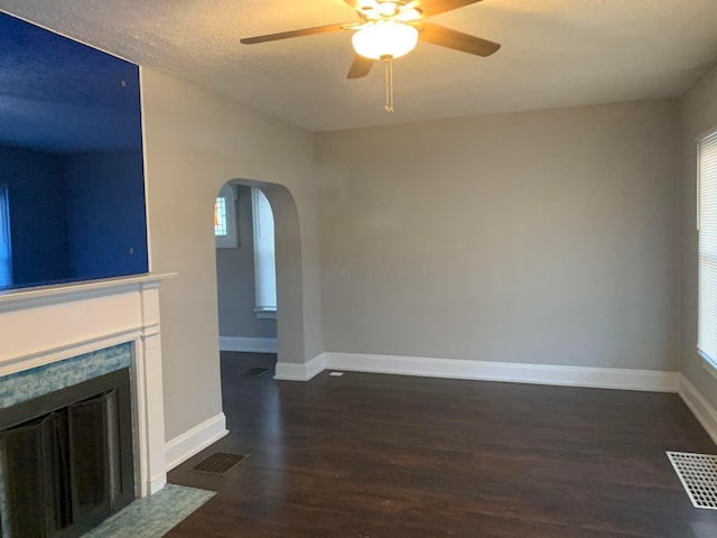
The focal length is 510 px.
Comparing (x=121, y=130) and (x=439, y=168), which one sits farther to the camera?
(x=439, y=168)

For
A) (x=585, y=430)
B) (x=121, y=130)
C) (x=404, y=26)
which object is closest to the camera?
(x=404, y=26)

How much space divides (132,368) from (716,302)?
3786mm

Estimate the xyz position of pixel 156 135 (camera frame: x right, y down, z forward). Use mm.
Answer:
(-1247, -826, 3146)

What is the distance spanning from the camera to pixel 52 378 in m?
2.45

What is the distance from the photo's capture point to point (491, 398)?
4.46 m

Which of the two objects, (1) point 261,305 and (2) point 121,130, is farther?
(1) point 261,305

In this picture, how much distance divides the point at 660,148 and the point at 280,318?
3.81 m

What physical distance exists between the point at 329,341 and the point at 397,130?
7.59 feet

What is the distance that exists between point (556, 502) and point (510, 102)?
10.2 ft

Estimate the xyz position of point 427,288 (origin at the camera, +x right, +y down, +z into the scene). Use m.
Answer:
(0.69, 0.20, 5.14)

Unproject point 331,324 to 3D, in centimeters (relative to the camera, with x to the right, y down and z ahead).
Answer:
(-30, 60, 551)

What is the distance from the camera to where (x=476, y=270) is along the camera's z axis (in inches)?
195

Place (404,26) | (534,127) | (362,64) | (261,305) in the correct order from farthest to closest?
1. (261,305)
2. (534,127)
3. (362,64)
4. (404,26)

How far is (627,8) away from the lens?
2465 mm

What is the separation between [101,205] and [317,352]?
2969 mm

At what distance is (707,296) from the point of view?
3688 mm

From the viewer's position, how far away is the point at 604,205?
179 inches

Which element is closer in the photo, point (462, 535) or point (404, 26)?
point (404, 26)

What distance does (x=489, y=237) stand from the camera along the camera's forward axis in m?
4.89

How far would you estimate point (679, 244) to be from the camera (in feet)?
14.3

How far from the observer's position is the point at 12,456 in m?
2.23

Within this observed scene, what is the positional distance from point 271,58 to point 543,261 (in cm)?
306
